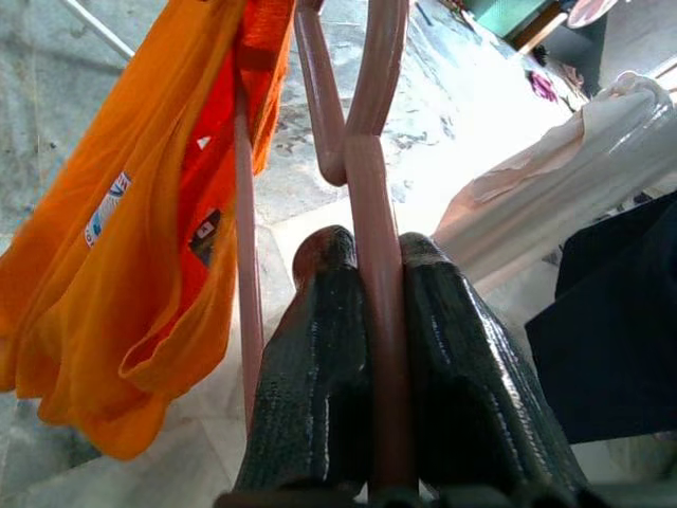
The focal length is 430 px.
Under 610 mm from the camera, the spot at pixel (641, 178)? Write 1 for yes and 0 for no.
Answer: 1
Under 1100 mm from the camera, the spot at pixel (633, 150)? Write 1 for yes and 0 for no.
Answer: 1
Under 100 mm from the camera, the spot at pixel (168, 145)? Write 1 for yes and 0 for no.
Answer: 0
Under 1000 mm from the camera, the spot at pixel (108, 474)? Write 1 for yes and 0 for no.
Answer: 1
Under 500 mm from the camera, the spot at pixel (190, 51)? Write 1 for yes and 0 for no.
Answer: 1
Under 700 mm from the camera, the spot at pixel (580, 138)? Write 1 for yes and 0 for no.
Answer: 1
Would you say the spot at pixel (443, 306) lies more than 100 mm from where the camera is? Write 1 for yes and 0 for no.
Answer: 0
